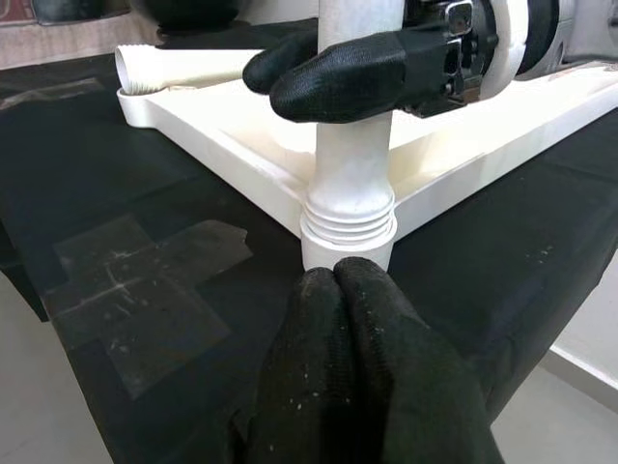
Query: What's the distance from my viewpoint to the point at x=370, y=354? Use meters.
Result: 0.064 m
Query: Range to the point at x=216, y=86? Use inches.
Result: 15.9 in
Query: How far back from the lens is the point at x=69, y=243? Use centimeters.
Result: 23.6 cm
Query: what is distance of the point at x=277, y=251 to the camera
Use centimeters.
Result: 22.9 cm
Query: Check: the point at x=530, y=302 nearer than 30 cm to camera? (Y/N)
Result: Y
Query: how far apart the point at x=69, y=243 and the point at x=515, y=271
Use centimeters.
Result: 26.1 cm
